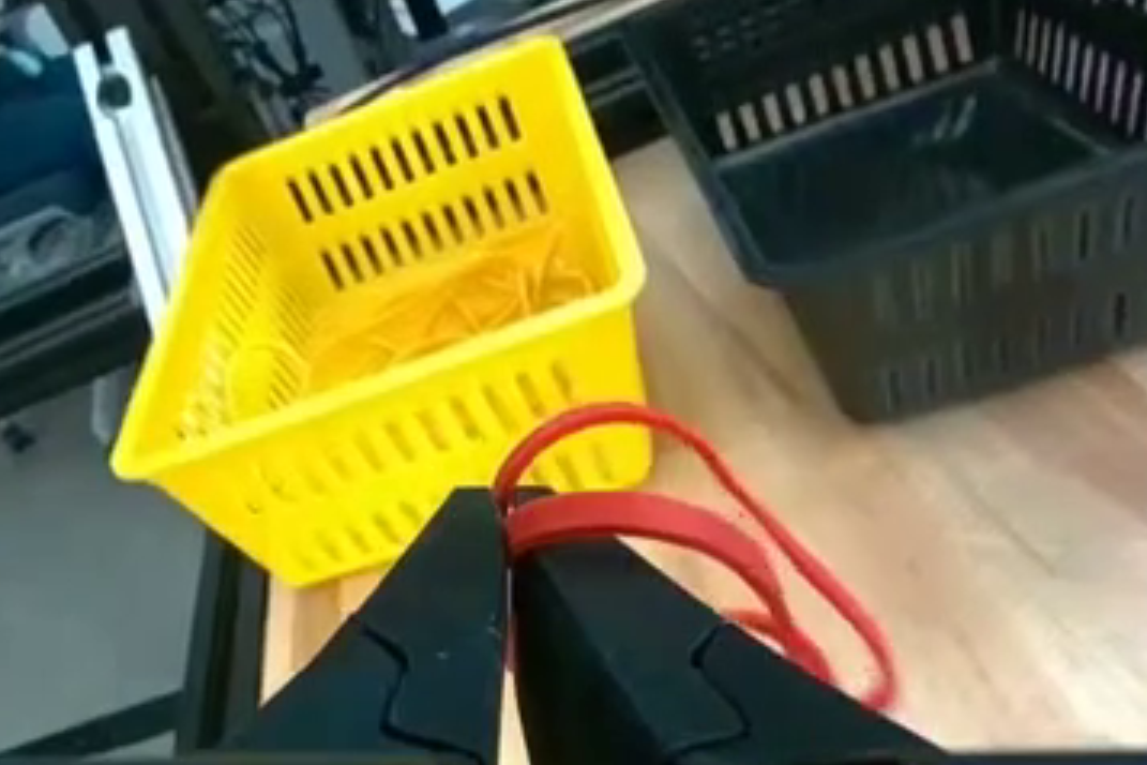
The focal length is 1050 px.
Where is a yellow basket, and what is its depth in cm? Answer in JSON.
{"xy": [412, 278], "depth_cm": 33.1}
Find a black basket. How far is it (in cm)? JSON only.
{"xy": [1026, 114], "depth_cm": 27.5}
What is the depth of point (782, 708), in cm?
6.4
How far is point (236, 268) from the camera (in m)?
0.299
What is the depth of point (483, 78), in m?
0.308
